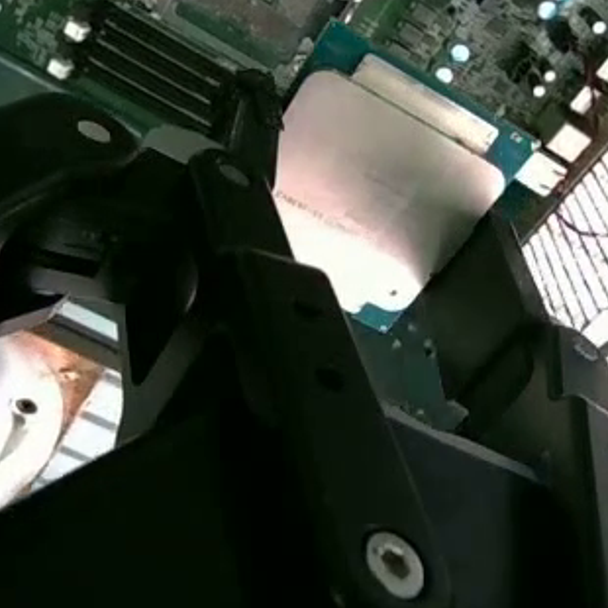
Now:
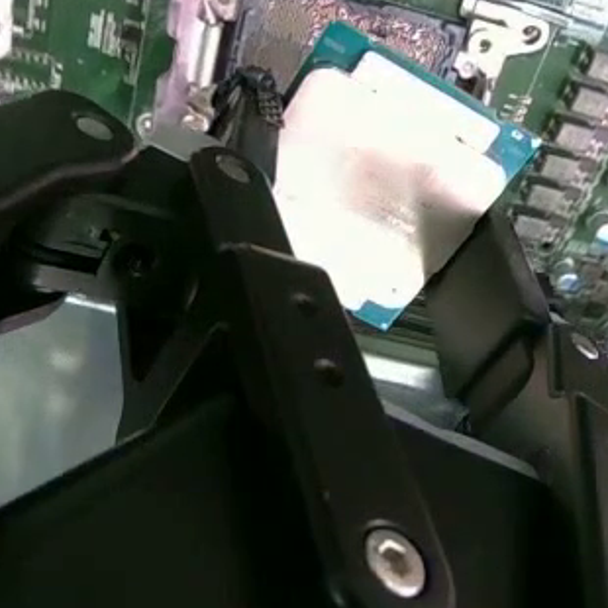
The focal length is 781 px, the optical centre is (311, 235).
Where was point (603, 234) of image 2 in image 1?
hidden
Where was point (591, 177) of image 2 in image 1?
hidden
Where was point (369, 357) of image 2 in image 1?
hidden
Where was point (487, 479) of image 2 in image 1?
on the gripper
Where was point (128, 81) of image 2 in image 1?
out of view
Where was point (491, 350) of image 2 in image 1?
on the gripper
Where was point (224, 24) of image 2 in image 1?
out of view
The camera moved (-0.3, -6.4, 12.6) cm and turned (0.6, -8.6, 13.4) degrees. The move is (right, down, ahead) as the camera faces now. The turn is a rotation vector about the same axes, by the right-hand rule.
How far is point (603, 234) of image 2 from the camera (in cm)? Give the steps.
Match in image 1: hidden, so can't triangulate
Depth by eye ≈ 23.2 cm
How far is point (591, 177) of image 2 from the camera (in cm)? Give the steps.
Match in image 1: hidden, so can't triangulate
Depth by eye ≈ 23.1 cm
